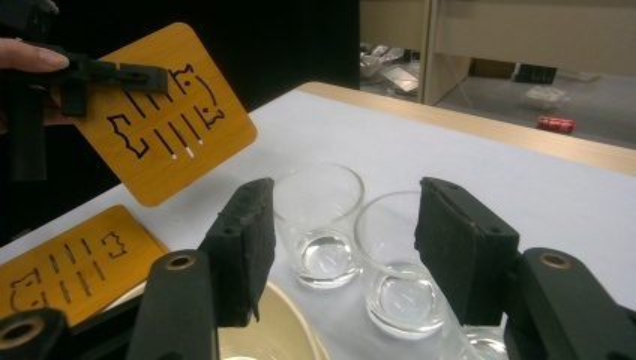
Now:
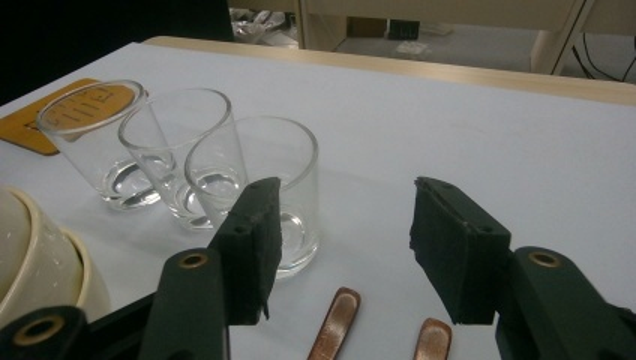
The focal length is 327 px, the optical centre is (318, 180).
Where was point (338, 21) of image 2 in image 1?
[462, 61]
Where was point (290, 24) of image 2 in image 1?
[409, 59]
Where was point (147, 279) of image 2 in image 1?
out of view
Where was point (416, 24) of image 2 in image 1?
[552, 70]
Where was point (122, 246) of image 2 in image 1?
[317, 334]
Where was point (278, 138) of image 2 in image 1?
hidden
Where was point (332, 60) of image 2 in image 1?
[503, 133]
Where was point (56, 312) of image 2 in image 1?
on the gripper
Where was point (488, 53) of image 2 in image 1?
out of view
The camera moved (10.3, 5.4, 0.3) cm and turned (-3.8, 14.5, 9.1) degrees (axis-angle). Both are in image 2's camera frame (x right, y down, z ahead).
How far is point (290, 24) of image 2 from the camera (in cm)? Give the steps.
Same point in image 1: (409, 59)
Lens distortion: small
With the camera's turn undone = (409, 59) rotated by (3.8, -14.5, -9.1) degrees = (304, 31)
Shift in x = 304 − 290 = 14 px
Pixels from centre = 304 − 318 = -14 px
Depth = (focal length × move right − pixels from centre × move ahead) / shift = (327 × 10.3 − (-14) × 0.3) / 14 = (3368.1 − (-4.2)) / 14 = 3372.3 / 14 = 240.9 cm
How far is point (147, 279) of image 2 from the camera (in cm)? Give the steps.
Same point in image 1: out of view, so can't triangulate
Estimated depth ≈ 22.5 cm
